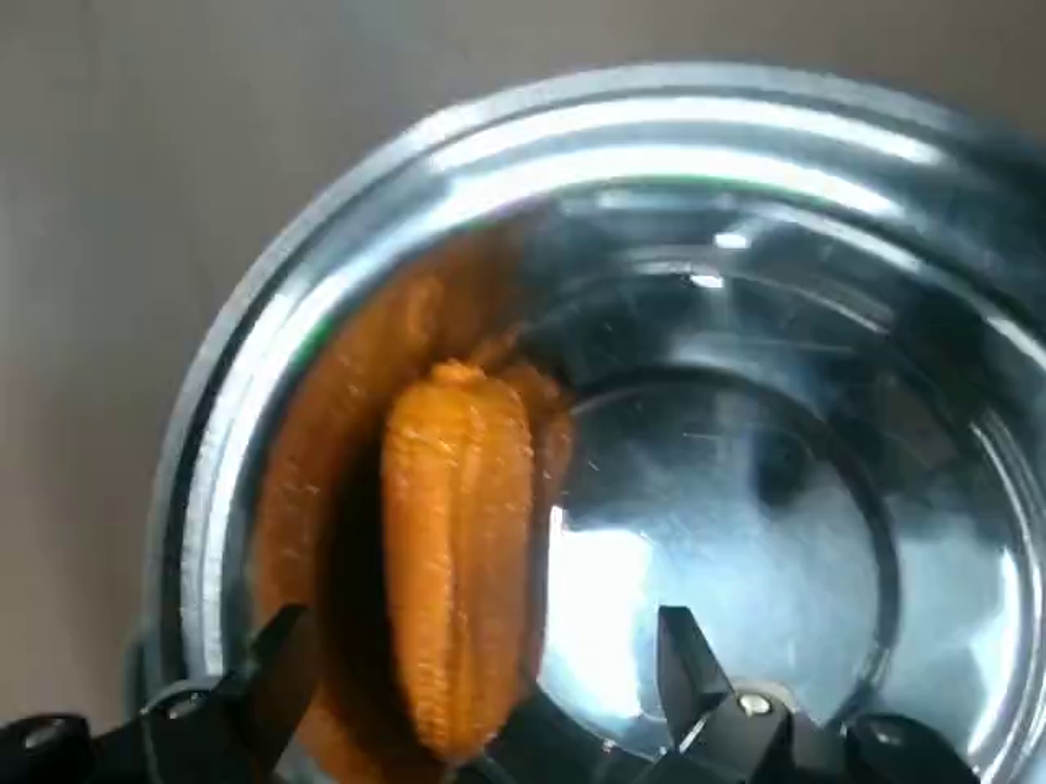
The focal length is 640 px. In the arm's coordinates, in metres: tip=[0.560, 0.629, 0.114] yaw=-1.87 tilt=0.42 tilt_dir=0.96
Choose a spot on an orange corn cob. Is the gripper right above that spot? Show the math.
Orange corn cob: at (456, 539)
Spot straight below the gripper: (589, 546)
Offset right in the picture ≈ -0.024 m
Offset up in the picture ≈ 0.011 m
Picture right, in the arm's axes = (cos(yaw), sin(yaw)) = (cos(-1.87), sin(-1.87)) = (-0.295, -0.956)
Picture up, in the arm's axes = (-sin(yaw), cos(yaw)) = (0.956, -0.295)
Move = offset right × picture right + offset up × picture up = -0.024 × (-0.295, -0.956) + 0.011 × (0.956, -0.295) = (0.018, 0.020) m
New position = tip + move = (0.560, 0.629) + (0.018, 0.020) = (0.578, 0.649) m
Length of the move = √(0.018² + 0.020²) = 0.027 m
Lined up (within 0.02 m)? 0.027 ≥ 0.02, so no
